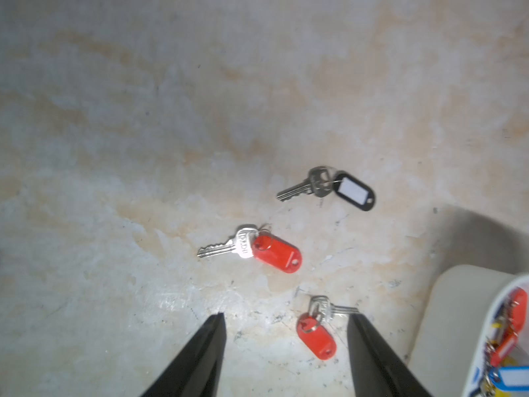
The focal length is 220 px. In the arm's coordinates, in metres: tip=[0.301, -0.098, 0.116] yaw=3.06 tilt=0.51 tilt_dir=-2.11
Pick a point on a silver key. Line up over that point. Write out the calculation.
Silver key: pixel (240, 244)
Going straight down, the gripper lands at: (266, 258)
Error right in the image ≈ -0.022 m
Error up in the image ≈ 0.012 m
Image right, in the arm's axes = (cos(yaw), sin(yaw)) = (cos(3.06), sin(3.06)) = (-0.997, 0.082)
Image up, in the arm's axes = (-sin(yaw), cos(yaw)) = (-0.082, -0.997)
Move = error right * image right + error up * image up = -0.022 * (-0.997, 0.082) + 0.012 * (-0.082, -0.997) = (0.021, -0.014) m
New position = tip + move = (0.301, -0.098) + (0.021, -0.014) = (0.322, -0.112) m
Distance to move = sqrt(0.021^2 + (-0.014)^2) = 0.025 m
Already lined up (within 0.02 m)? 0.025 >= 0.02, so no
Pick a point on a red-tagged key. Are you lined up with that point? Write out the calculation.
Red-tagged key: pixel (312, 332)
Going straight down, the gripper lands at: (266, 258)
Error right in the image ≈ 0.043 m
Error up in the image ≈ -0.069 m
Image right, in the arm's axes = (cos(yaw), sin(yaw)) = (cos(3.06), sin(3.06)) = (-0.997, 0.082)
Image up, in the arm's axes = (-sin(yaw), cos(yaw)) = (-0.082, -0.997)
Move = error right * image right + error up * image up = 0.043 * (-0.997, 0.082) + (-0.069) * (-0.082, -0.997) = (-0.037, 0.072) m
New position = tip + move = (0.301, -0.098) + (-0.037, 0.072) = (0.264, -0.026) m
Distance to move = sqrt((-0.037)^2 + 0.072^2) = 0.081 m
Lined up (within 0.02 m)? 0.081 >= 0.02, so no
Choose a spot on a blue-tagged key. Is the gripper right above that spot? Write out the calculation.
Blue-tagged key: pixel (509, 378)
Going straight down, the gripper lands at: (266, 258)
Error right in the image ≈ 0.276 m
Error up in the image ≈ -0.144 m
Image right, in the arm's axes = (cos(yaw), sin(yaw)) = (cos(3.06), sin(3.06)) = (-0.997, 0.082)
Image up, in the arm's axes = (-sin(yaw), cos(yaw)) = (-0.082, -0.997)
Move = error right * image right + error up * image up = 0.276 * (-0.997, 0.082) + (-0.144) * (-0.082, -0.997) = (-0.263, 0.166) m
New position = tip + move = (0.301, -0.098) + (-0.263, 0.166) = (0.038, 0.068) m
Distance to move = sqrt((-0.263)^2 + 0.166^2) = 0.311 m
Lined up (within 0.02 m)? 0.311 >= 0.02, so no
